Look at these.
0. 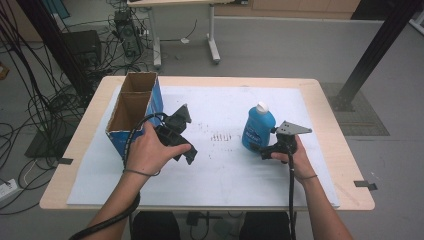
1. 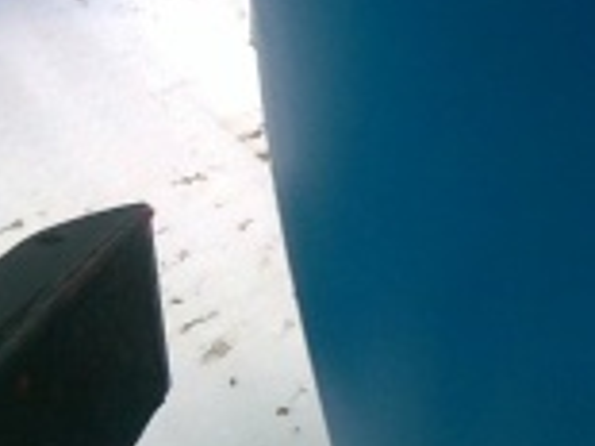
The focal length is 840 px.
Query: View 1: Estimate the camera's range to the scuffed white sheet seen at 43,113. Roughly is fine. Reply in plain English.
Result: As far as I can tell, the scuffed white sheet seen at 43,113 is 0.30 meters from the camera.
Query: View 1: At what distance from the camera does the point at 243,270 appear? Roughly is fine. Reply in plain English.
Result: The depth of the point at 243,270 is 0.22 meters.
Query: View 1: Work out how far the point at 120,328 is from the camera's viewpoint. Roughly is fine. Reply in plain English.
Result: The camera is separated from the point at 120,328 by 0.09 meters.
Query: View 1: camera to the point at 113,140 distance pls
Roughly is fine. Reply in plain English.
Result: The camera sees the point at 113,140 at a depth of 0.28 meters.
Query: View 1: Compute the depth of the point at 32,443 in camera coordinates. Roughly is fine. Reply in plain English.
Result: The distance from the camera to the point at 32,443 is 0.07 meters.
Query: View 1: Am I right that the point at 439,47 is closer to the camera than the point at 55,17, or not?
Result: yes
